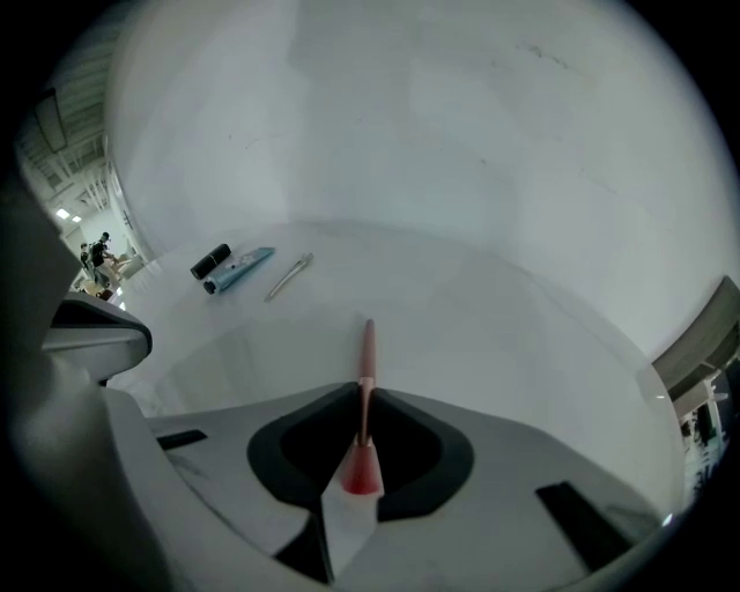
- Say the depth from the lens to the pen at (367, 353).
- 0.129 meters
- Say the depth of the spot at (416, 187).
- 0.228 meters
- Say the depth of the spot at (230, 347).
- 0.131 meters
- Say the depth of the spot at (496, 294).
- 0.173 meters
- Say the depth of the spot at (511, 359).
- 0.119 meters
